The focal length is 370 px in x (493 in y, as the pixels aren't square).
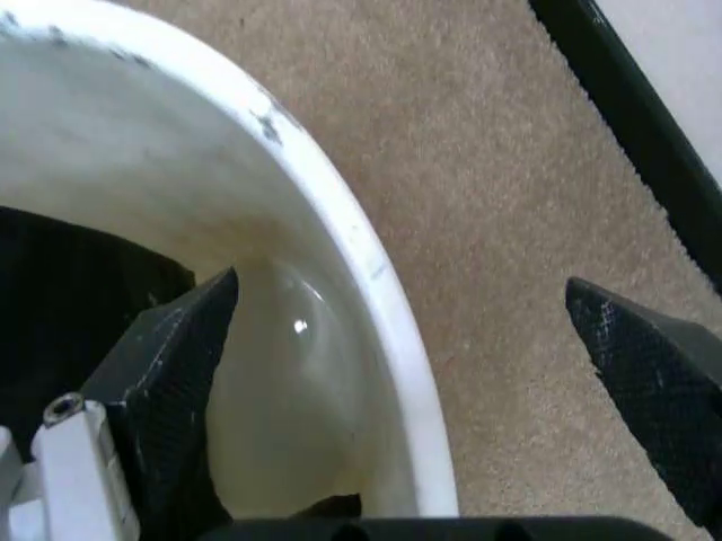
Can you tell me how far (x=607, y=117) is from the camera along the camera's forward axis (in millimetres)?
366

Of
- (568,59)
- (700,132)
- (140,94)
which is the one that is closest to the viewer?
(140,94)

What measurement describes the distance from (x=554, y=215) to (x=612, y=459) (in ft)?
0.62

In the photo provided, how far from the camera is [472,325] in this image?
1.204 feet

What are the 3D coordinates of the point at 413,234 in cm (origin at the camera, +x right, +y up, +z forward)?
(5.9, 2.7, 37.5)

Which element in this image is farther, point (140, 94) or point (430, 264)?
point (430, 264)

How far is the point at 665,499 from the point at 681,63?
0.30 m

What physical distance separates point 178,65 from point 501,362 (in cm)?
34.3

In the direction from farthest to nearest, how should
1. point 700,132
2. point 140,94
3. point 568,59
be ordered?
1. point 568,59
2. point 700,132
3. point 140,94

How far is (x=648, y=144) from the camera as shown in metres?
0.34

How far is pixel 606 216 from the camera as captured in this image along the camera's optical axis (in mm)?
366

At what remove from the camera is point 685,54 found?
0.28 m

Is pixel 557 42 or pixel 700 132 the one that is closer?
pixel 700 132

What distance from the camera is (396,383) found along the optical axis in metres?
0.10

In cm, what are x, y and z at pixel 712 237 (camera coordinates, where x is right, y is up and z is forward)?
(32.8, 2.2, 33.2)

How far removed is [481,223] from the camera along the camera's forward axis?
14.66 inches

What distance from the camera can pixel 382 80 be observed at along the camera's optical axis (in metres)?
0.39

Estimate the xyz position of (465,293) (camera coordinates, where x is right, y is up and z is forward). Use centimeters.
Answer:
(11.0, -1.8, 36.9)

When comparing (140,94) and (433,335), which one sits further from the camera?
(433,335)

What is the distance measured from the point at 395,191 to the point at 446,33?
13.8 centimetres

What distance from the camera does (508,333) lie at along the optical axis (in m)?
0.36

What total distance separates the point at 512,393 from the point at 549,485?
75 millimetres
